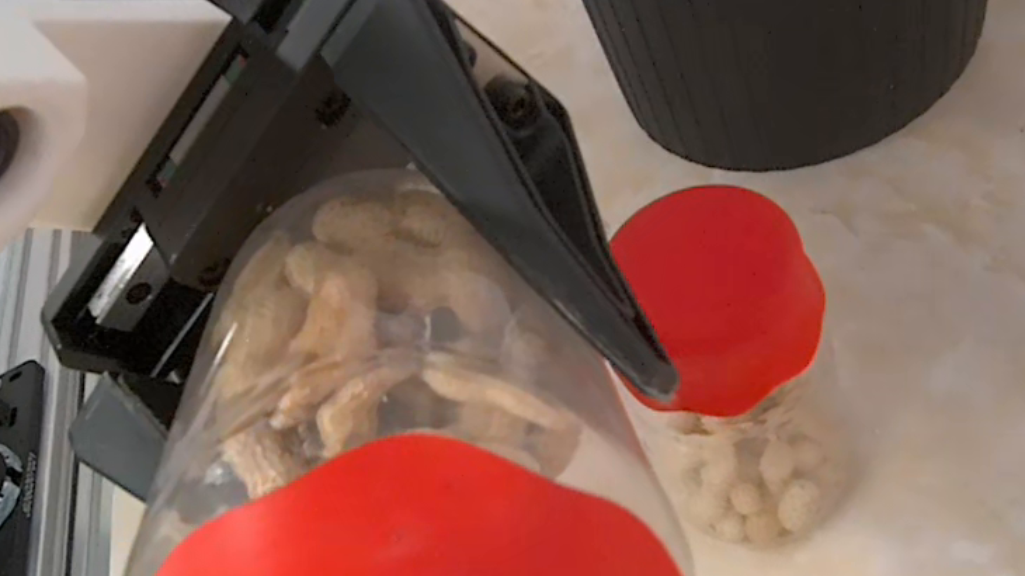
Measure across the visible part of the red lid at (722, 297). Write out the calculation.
True size: about 7.2 cm
Opposite edges: (703, 186), (742, 411)
Size in pixels = sqrt((742 - 703)^2 + (411 - 186)^2) = 228 px
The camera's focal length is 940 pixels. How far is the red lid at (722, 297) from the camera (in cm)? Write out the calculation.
Depth = focal length * true size / size in pixels = 940 * 7.2 / 228 = 29.7 cm
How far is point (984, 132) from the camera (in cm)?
43.8
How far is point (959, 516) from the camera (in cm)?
35.2
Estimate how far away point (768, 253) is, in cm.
29.4
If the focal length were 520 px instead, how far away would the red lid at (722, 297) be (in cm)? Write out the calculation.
Depth = focal length * true size / size in pixels = 520 * 7.2 / 228 = 16.4 cm
